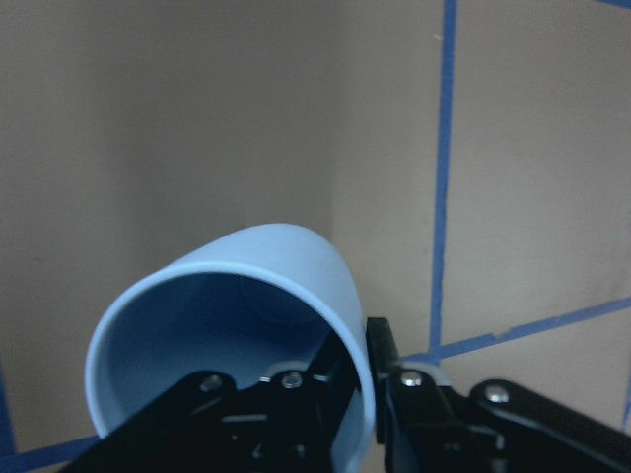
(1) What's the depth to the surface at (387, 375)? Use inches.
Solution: 4.8
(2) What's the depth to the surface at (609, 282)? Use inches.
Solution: 15.2
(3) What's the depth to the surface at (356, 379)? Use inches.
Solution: 5.5
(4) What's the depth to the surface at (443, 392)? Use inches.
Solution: 4.3
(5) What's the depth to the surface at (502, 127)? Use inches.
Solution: 11.7
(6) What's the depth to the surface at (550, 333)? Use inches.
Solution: 14.2
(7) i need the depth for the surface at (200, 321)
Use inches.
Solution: 7.4
